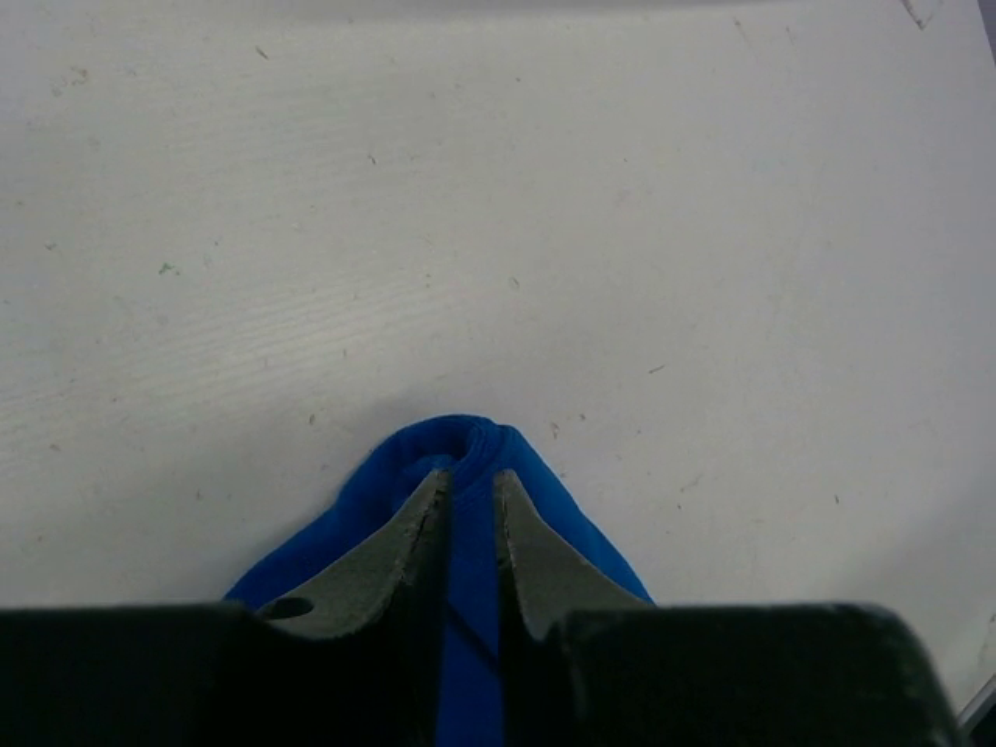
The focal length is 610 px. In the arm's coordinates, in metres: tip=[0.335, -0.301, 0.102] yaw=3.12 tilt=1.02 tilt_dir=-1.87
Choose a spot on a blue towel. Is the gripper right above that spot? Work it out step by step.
Blue towel: pixel (472, 447)
Spot straight below the gripper: (392, 468)
Error right in the picture ~ 0.027 m
Error up in the picture ~ 0.009 m
Picture right, in the arm's axes = (cos(yaw), sin(yaw)) = (cos(3.12), sin(3.12)) = (-1.000, 0.022)
Picture up, in the arm's axes = (-sin(yaw), cos(yaw)) = (-0.022, -1.000)
Move = error right * picture right + error up * picture up = 0.027 * (-1.000, 0.022) + 0.009 * (-0.022, -1.000) = (-0.027, -0.008) m
Goal = tip + move = (0.335, -0.301) + (-0.027, -0.008) = (0.308, -0.309) m
Length of the move = sqrt((-0.027)**2 + (-0.008)**2) = 0.028 m
Lined up (within 0.02 m)? 0.028 >= 0.02, so no
